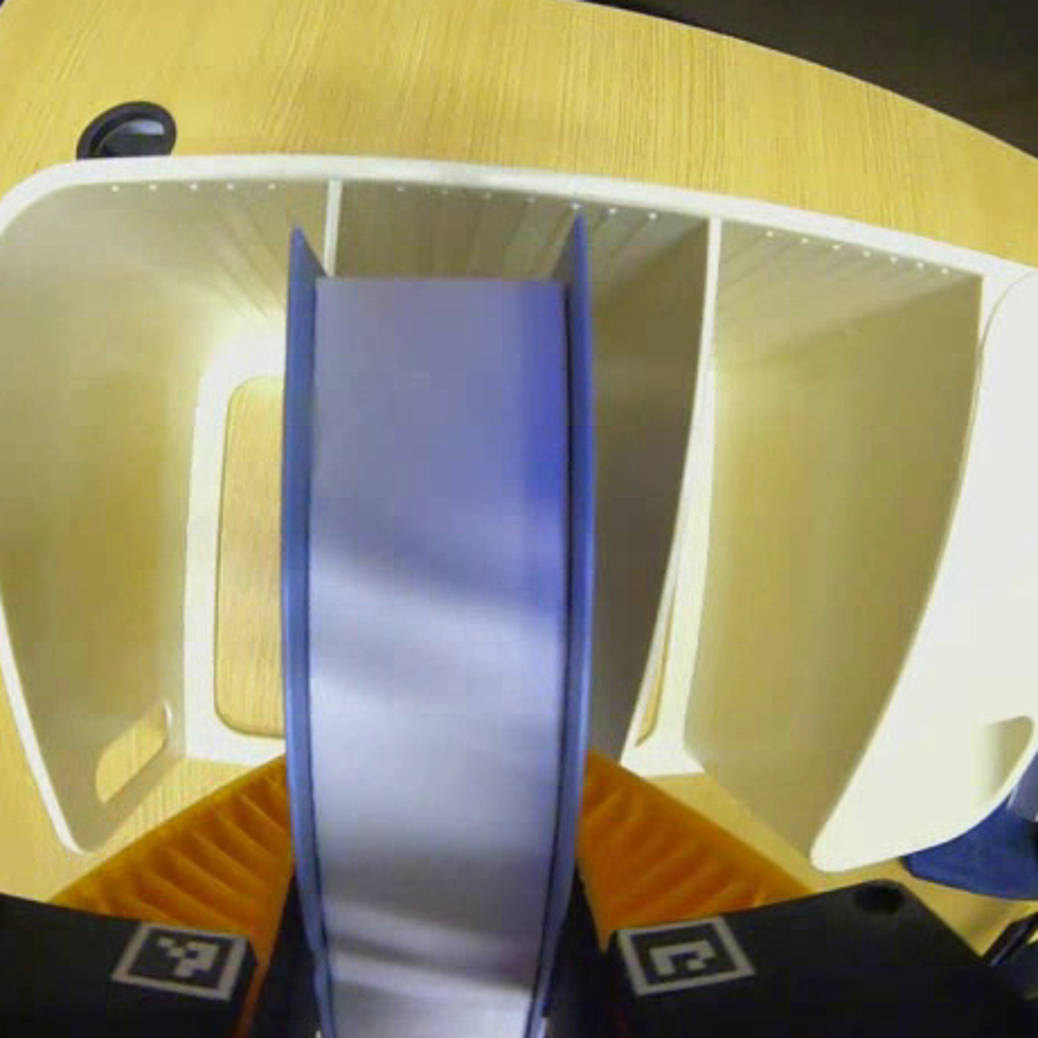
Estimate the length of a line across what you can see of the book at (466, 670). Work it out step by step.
Actual span ≈ 4.5 cm
Opposite edges: (284, 670), (588, 670)
Apparent span = 588 - 284 = 304 px
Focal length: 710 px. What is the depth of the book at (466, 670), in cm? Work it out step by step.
Distance from the camera = focal length × actual span / apparent span = 710 × 4.5 / 304 = 10.5 cm
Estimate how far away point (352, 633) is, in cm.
10.1
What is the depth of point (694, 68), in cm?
31.4
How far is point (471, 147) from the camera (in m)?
0.309
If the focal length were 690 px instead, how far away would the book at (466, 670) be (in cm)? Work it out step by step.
Distance from the camera = focal length × actual span / apparent span = 690 × 4.5 / 304 = 10.2 cm
